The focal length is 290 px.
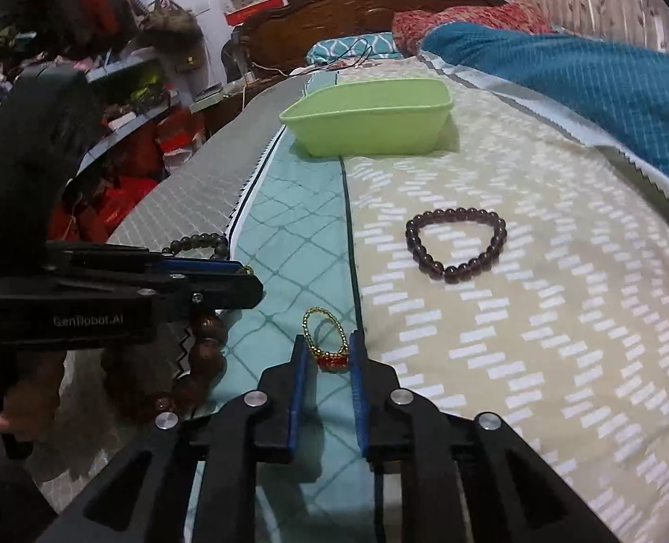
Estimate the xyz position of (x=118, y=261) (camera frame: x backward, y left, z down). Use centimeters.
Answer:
(-13.0, 12.1, -0.6)

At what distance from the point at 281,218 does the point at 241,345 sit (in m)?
0.100

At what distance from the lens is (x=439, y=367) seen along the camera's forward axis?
3.91 inches

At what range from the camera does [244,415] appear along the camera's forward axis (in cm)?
6.8

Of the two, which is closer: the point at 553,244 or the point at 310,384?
the point at 310,384

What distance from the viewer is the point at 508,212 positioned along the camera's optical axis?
152 millimetres

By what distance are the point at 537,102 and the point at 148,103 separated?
162.9cm

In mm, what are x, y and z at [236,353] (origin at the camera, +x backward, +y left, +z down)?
(-123, 45, 37)

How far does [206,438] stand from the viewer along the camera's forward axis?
0.062 m

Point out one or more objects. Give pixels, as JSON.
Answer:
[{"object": "red-stone ring", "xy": [330, 350]}]

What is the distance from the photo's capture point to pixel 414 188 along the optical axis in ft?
0.625

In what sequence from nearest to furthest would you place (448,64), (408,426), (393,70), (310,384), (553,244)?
(408,426), (310,384), (553,244), (448,64), (393,70)

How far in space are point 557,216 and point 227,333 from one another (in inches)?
8.05

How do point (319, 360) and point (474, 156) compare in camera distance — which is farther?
point (474, 156)

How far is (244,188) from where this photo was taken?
0.248 meters

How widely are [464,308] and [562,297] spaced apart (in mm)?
52

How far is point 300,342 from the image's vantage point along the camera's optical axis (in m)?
0.111

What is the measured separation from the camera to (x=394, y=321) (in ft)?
0.391
